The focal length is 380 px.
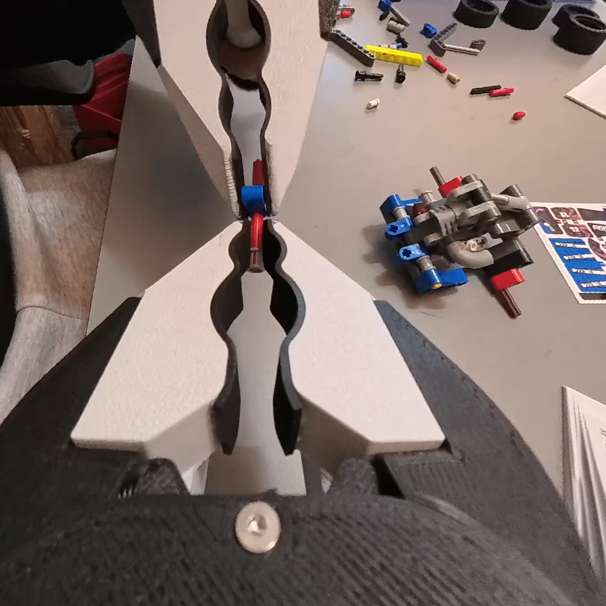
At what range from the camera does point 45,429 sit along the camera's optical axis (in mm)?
63

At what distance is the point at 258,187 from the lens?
0.444 ft

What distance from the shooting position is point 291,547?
52 mm

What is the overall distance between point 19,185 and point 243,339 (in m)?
0.224

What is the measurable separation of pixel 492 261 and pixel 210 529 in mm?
186

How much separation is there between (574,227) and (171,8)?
11.00 inches

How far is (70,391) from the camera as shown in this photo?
69 millimetres

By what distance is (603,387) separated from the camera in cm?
22.0

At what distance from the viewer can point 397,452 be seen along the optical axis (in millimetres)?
69

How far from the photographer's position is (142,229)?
8.15 inches

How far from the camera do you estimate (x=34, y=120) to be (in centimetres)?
74.2

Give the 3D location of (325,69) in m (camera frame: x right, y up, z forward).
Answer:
(0.017, 0.211, 0.323)

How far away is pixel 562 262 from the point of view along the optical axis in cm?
25.9

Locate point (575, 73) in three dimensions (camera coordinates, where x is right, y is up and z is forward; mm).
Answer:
(266, 234, 394)

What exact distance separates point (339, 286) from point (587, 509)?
0.156 metres

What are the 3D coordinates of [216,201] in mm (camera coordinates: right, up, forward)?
(-56, 65, 228)

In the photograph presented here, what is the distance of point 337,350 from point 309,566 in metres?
0.040

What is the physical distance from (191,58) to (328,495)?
14.4 centimetres
